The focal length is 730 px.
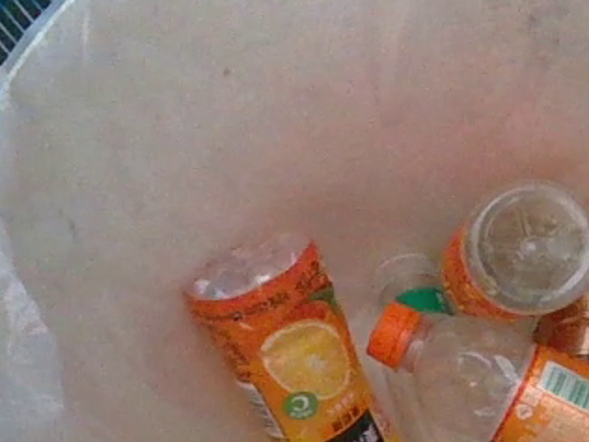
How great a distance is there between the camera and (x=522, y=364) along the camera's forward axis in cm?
31.9

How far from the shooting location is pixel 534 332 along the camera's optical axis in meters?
0.381

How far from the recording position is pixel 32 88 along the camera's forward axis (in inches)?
9.66

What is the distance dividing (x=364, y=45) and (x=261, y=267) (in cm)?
10.3

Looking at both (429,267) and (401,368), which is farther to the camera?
(429,267)

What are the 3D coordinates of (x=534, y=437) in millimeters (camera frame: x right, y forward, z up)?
(103, 309, -93)

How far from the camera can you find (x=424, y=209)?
0.411m

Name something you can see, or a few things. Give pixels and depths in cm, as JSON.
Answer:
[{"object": "orange-label bottle", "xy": [308, 398], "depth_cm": 32.0}]

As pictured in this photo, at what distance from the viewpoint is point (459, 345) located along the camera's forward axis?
1.094 ft

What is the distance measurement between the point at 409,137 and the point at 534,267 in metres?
0.090

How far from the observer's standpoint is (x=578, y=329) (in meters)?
0.371

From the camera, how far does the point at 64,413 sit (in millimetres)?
211

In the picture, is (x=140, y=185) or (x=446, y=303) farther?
(x=446, y=303)

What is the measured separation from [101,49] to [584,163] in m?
0.218

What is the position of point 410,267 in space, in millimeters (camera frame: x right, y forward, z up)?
(70, 443, -29)

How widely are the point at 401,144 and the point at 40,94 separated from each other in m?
0.183

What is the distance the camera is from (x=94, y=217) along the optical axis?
27.4 centimetres

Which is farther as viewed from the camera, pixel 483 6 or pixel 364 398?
pixel 364 398
